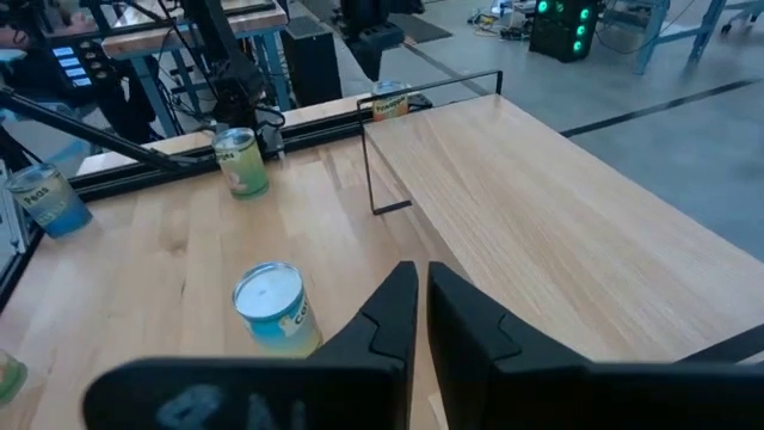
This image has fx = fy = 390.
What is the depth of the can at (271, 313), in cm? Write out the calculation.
Actual span ≈ 5.9 cm
Edges: (246, 322), (308, 301)
Span in the image = √((308 − 246)² + (322 − 301)²) = 65 px
Distance from the camera = focal length × actual span / span in the image = 390 × 5.9 / 65 = 35.4 cm
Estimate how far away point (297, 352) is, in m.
0.391
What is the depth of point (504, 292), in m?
0.279
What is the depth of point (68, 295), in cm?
51.4
